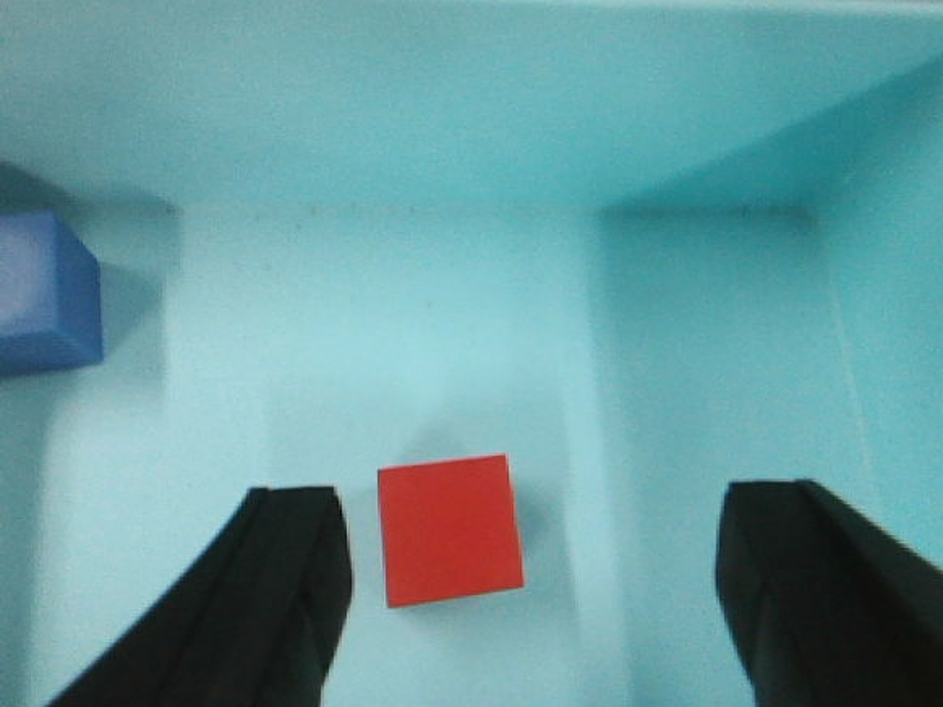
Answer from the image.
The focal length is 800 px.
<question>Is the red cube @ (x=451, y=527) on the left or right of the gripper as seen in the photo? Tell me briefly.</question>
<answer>Easy: left.</answer>
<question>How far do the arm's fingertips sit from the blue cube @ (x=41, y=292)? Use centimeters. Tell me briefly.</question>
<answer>It measures 16.6 cm.</answer>
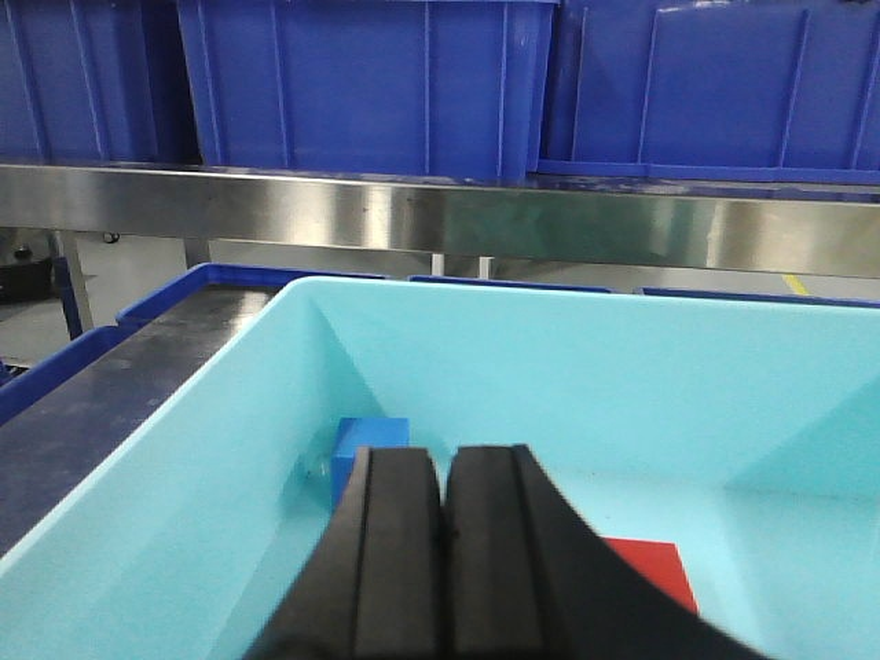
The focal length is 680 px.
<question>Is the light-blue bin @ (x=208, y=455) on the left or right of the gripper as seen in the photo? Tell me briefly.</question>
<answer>Easy: left.</answer>
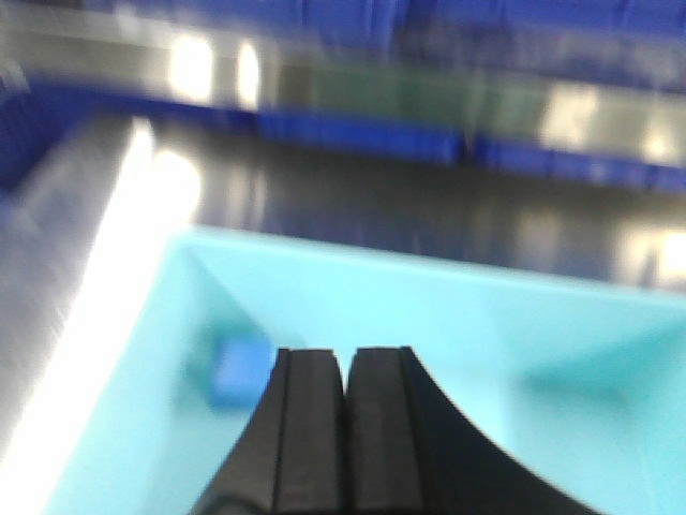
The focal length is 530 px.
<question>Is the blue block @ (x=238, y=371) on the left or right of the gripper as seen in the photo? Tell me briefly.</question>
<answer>Easy: left.</answer>
